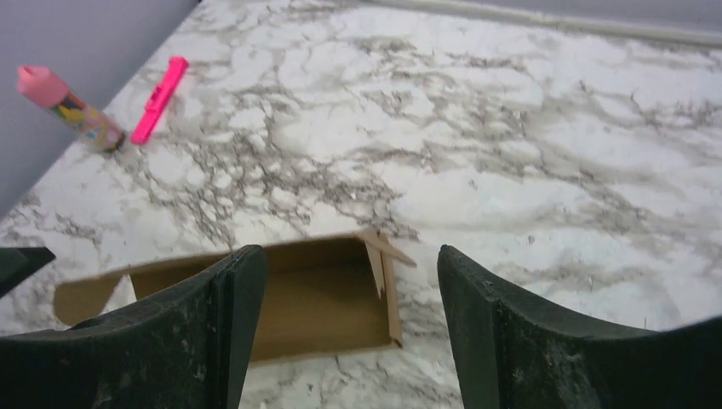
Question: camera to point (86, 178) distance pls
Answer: 51.4 centimeters

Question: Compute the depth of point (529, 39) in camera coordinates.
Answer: 46.3 centimeters

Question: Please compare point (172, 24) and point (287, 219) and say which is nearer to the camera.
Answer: point (287, 219)

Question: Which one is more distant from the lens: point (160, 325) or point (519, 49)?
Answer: point (519, 49)

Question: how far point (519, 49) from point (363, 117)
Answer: 21.3 centimeters

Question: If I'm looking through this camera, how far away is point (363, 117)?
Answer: 46.0 centimeters

